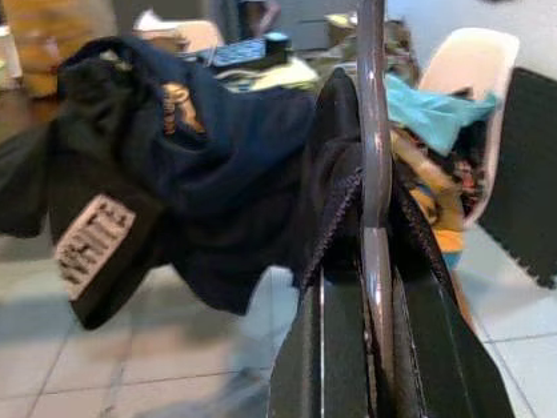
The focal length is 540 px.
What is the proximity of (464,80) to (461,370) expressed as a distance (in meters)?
1.156

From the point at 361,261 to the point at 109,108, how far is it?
2.201 ft

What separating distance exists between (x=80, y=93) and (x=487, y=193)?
0.745 m

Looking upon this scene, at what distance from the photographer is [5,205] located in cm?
72.8

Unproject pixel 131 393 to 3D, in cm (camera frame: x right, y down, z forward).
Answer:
(-33.6, 42.2, 129.2)

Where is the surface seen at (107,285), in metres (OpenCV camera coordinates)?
(-0.222, 0.098, 0.727)

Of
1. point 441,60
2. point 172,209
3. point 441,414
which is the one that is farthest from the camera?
point 441,60

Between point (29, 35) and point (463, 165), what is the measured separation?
2.826 ft

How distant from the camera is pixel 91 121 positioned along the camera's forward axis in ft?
2.296

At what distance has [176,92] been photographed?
2.266ft

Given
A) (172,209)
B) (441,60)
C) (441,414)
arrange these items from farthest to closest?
(441,60)
(172,209)
(441,414)

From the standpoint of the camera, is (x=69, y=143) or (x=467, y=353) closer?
(x=467, y=353)

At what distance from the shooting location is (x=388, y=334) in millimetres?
75

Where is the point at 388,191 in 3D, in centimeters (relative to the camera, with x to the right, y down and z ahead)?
(1.7, -0.3, 8.5)

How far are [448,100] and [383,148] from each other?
3.458 feet

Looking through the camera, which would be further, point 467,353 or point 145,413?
point 145,413

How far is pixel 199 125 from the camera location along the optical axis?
2.268 feet

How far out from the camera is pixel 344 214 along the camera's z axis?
3.33 inches

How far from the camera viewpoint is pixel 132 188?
70.1cm

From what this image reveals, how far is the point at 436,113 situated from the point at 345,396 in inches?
41.31

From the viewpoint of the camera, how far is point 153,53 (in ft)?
2.333

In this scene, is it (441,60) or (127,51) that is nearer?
(127,51)

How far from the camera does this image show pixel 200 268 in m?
0.826
